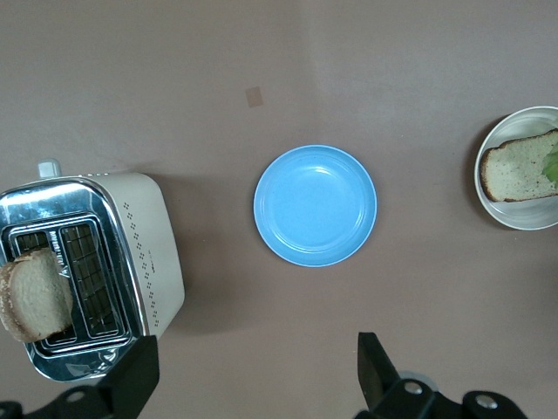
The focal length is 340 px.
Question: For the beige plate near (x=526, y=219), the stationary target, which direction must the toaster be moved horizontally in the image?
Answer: right

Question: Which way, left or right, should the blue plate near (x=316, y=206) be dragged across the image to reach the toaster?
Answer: left

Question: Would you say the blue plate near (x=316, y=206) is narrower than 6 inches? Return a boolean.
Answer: false

